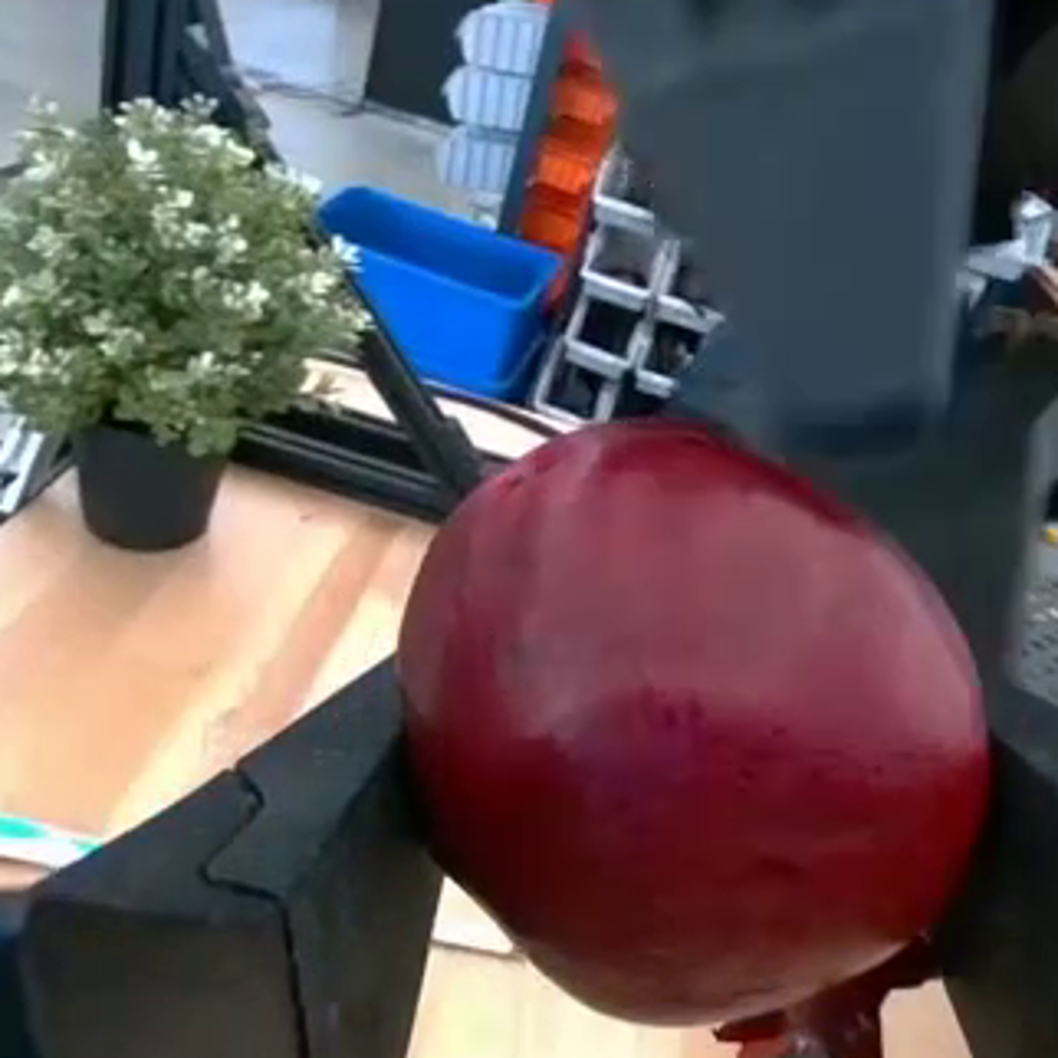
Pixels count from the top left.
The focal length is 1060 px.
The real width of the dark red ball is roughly 5 cm.
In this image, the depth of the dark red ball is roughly 7 cm.
